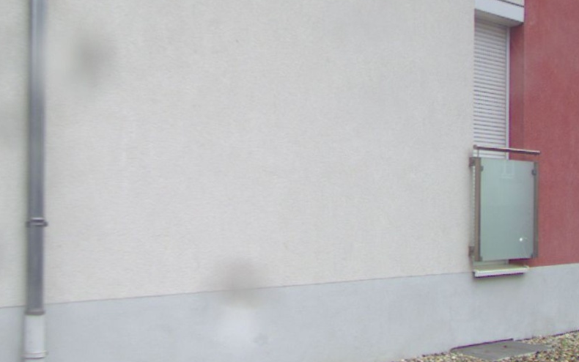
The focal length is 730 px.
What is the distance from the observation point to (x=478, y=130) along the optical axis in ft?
25.1

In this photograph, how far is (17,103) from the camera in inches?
159

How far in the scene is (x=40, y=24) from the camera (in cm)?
398

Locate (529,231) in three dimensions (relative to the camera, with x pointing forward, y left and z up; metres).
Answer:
(7.82, -2.31, -0.49)

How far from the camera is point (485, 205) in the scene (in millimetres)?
7236

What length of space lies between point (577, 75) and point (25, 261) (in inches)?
263

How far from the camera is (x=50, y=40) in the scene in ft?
13.8

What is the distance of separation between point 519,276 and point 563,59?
2.34 metres

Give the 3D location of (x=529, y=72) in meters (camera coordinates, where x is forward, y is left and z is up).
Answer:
(7.98, -2.35, 1.06)

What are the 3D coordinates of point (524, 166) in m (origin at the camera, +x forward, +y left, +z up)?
(7.88, -2.28, 0.14)

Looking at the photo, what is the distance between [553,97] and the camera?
827 cm

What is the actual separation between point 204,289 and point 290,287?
86 centimetres

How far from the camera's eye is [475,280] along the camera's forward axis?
7248 mm

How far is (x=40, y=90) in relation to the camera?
398 centimetres

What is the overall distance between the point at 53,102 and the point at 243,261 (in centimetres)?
180

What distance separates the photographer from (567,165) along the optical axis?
846cm
